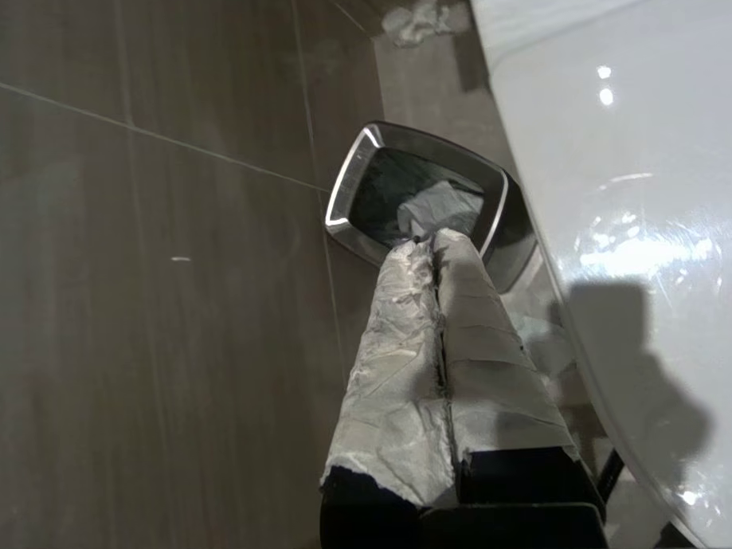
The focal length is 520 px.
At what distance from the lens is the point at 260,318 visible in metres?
0.59

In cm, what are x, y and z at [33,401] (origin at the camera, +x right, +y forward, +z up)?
(-22.5, 35.1, -8.6)

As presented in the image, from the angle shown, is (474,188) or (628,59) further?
(474,188)

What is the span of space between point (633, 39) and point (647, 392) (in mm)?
279

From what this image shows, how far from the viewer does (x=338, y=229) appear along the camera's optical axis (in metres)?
0.70

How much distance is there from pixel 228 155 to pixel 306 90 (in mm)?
241

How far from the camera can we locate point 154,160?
48.7 cm

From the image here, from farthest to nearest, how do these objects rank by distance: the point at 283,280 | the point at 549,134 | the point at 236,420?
the point at 283,280 > the point at 236,420 > the point at 549,134

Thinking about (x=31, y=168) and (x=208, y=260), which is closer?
(x=31, y=168)

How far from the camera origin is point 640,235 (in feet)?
1.30

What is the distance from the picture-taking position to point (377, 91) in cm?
100.9

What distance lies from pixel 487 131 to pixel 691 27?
53.5 cm

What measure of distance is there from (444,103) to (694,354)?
691 mm

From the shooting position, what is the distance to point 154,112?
49.6 cm

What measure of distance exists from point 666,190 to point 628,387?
0.16 m

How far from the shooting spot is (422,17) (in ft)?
3.06

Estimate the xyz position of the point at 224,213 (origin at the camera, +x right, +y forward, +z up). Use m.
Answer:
(-0.153, 0.563, 0.066)

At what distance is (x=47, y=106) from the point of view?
0.40 meters

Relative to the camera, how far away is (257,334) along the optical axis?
0.58 metres

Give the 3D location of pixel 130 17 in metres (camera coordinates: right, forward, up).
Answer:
(-0.220, 0.484, 0.240)

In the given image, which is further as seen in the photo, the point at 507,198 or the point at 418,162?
the point at 418,162

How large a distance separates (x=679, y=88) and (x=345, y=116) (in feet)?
1.89

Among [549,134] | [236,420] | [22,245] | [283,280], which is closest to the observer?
[22,245]
